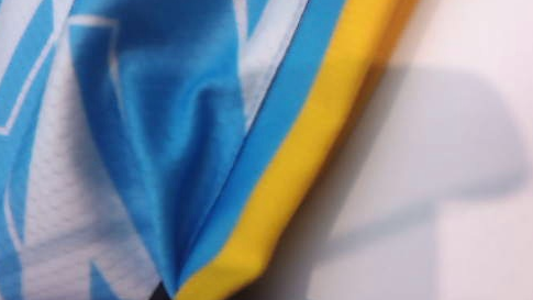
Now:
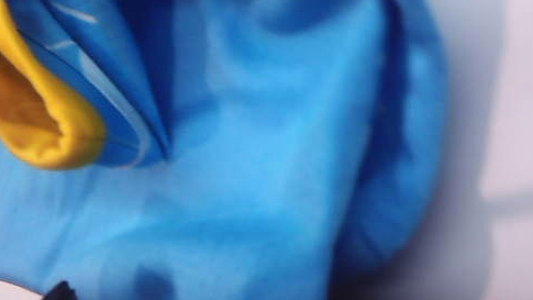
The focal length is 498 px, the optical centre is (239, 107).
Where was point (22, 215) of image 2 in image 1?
out of view
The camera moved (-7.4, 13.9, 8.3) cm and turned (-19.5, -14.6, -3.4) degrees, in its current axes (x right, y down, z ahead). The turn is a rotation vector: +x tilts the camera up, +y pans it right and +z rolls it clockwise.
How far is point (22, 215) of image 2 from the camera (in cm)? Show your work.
Same point in image 1: out of view, so can't triangulate
Depth by eye ~ 19.1 cm
